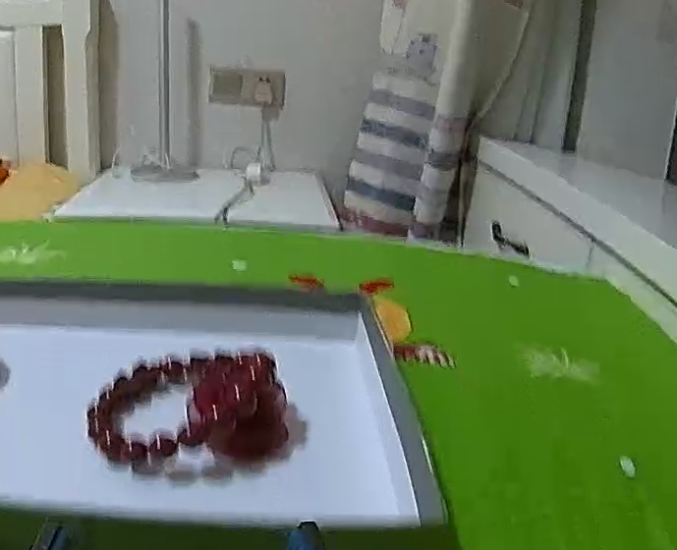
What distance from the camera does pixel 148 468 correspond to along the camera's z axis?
22.1 cm

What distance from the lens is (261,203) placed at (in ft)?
3.870

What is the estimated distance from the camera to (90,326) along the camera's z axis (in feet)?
1.032

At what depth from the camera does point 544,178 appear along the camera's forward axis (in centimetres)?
72.1

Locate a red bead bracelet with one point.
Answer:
(196, 413)

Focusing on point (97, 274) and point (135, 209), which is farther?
point (135, 209)

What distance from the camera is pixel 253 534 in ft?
0.551

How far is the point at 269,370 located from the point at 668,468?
0.219 metres

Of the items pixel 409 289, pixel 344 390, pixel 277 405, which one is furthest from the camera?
pixel 409 289

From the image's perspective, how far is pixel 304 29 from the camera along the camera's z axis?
1361 mm

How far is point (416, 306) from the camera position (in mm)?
410

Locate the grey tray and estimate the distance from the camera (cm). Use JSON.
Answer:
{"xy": [412, 433], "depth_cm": 22.9}

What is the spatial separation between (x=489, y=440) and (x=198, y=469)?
0.140 meters

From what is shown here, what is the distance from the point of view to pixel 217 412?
22.2cm

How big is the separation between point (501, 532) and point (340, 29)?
133.6 cm

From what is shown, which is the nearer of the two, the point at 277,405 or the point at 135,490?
the point at 135,490

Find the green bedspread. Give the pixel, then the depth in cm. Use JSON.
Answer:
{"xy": [569, 433], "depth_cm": 29.5}

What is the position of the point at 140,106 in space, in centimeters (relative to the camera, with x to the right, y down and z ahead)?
(-45.3, -42.1, 137.8)

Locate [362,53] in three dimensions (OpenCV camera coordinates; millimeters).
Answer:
(79, -531, 1398)

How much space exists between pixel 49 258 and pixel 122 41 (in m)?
1.091
